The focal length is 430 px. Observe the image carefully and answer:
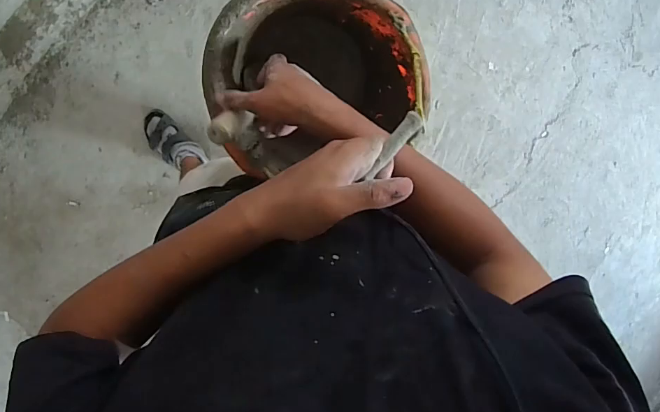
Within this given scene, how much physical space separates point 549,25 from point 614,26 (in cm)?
39.1

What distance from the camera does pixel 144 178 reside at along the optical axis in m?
1.369

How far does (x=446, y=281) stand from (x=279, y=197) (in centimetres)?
14.4

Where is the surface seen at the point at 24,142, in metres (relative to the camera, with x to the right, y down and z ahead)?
(-1.082, -0.214, 1.246)

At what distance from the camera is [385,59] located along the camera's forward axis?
2.025ft

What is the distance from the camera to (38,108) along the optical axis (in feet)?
4.024

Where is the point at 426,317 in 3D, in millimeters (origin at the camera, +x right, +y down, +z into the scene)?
(68, 76, 286)

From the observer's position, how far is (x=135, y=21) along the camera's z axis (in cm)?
122.3

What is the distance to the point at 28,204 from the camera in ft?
4.259

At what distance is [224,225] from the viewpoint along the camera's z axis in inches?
13.30

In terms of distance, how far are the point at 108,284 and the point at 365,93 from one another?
47.1 centimetres

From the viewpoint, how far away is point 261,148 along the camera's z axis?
557mm

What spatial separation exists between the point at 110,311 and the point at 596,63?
6.161 feet

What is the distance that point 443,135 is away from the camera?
1475mm

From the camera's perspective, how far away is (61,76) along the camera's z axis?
1.217m

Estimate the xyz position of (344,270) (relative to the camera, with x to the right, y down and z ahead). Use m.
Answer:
(0.013, 0.054, 0.362)

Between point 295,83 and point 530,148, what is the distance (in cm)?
135.3

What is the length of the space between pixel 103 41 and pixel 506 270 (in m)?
1.383
